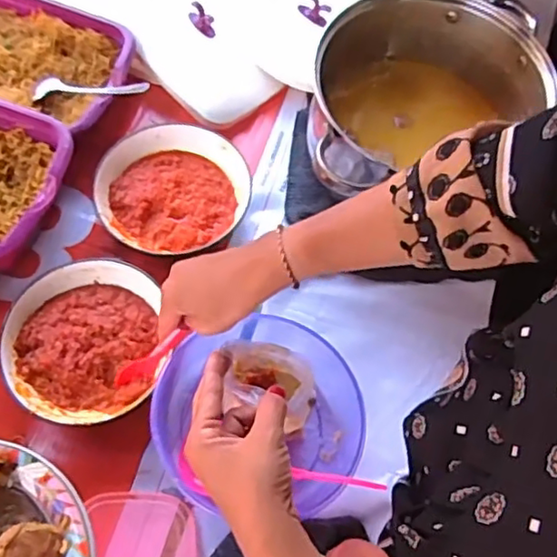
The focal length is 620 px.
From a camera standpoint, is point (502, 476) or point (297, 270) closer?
point (502, 476)

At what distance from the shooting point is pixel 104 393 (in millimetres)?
606

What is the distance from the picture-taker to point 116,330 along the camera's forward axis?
0.63 m

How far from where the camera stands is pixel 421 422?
1.441 feet

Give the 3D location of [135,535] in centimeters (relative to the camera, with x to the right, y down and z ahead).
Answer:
(-13.5, 24.3, 56.9)

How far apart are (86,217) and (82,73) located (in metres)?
0.19

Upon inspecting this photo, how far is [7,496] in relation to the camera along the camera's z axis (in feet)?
1.68

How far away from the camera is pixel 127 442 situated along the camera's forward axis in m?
0.64

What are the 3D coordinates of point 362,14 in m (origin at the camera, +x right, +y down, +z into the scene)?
(0.091, -0.290, 0.706)

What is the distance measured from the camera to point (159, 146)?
736 millimetres

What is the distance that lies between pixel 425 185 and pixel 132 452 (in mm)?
400

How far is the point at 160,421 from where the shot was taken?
0.56 m

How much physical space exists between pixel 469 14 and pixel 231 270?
1.457ft

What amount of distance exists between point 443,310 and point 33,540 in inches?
18.43

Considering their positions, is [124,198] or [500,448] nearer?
[500,448]

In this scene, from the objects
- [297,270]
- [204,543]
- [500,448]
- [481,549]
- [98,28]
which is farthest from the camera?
[98,28]

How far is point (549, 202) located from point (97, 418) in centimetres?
42.6

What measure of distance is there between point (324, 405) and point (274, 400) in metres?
0.20

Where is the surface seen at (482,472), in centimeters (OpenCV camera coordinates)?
(10.6, 10.2, 32.8)

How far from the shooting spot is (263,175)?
2.518 ft

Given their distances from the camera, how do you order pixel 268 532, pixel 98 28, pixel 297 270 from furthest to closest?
pixel 98 28 → pixel 297 270 → pixel 268 532

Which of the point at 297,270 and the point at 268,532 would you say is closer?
the point at 268,532

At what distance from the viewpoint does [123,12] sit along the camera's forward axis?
31.13 inches
